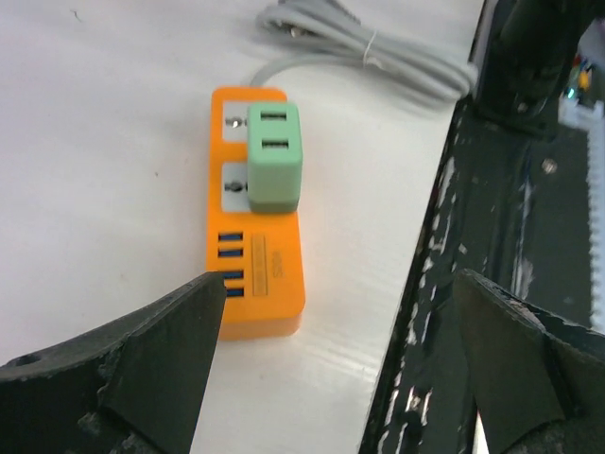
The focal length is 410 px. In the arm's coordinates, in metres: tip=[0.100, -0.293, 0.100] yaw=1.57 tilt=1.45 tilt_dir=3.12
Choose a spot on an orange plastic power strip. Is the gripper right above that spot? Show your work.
Orange plastic power strip: at (253, 240)
Spot straight below the gripper: (316, 349)
Error right in the picture ≈ -0.037 m
Error up in the picture ≈ 0.045 m
Picture right, in the arm's axes = (cos(yaw), sin(yaw)) = (cos(1.57), sin(1.57)) = (0.001, 1.000)
Picture up, in the arm's axes = (-sin(yaw), cos(yaw)) = (-1.000, 0.001)
Move = error right * picture right + error up * picture up = -0.037 * (0.001, 1.000) + 0.045 * (-1.000, 0.001) = (-0.045, -0.037) m
Target = tip + move = (0.100, -0.293) + (-0.045, -0.037) = (0.055, -0.330) m
Distance to move = sqrt((-0.045)^2 + (-0.037)^2) = 0.058 m
Lined up (within 0.02 m)? 0.058 >= 0.02, so no
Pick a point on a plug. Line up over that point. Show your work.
Plug: at (272, 117)
Spot straight below the gripper: (316, 349)
Error right in the picture ≈ -0.032 m
Error up in the picture ≈ 0.091 m
Picture right, in the arm's axes = (cos(yaw), sin(yaw)) = (cos(1.57), sin(1.57)) = (0.001, 1.000)
Picture up, in the arm's axes = (-sin(yaw), cos(yaw)) = (-1.000, 0.001)
Move = error right * picture right + error up * picture up = -0.032 * (0.001, 1.000) + 0.091 * (-1.000, 0.001) = (-0.091, -0.032) m
Target = tip + move = (0.100, -0.293) + (-0.091, -0.032) = (0.009, -0.325) m
Distance to move = sqrt((-0.091)^2 + (-0.032)^2) = 0.096 m
Lined up before moving (within 0.02 m)? 0.096 >= 0.02, so no
